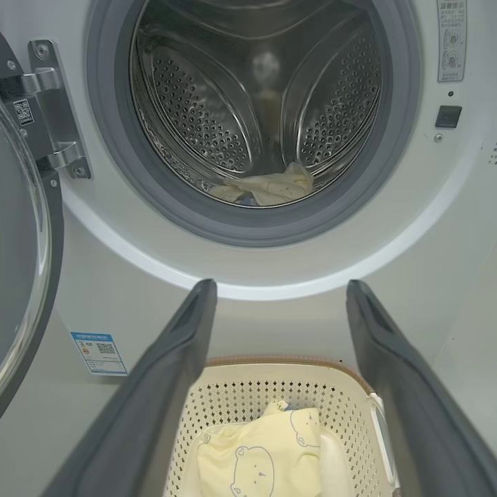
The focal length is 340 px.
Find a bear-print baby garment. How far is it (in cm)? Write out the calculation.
Location: (255, 456)
Edges: (196, 449), (319, 449)
Span in pixels = 319 - 196 = 123 px
Real span ≈ 18.7 cm
Distance = focal length × real span / span in pixels = 340 × 18.7 / 123 = 51.7 cm
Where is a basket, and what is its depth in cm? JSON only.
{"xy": [240, 384], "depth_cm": 51.2}
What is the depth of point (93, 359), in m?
0.568
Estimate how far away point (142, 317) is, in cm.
50.0
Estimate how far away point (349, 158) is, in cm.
39.8
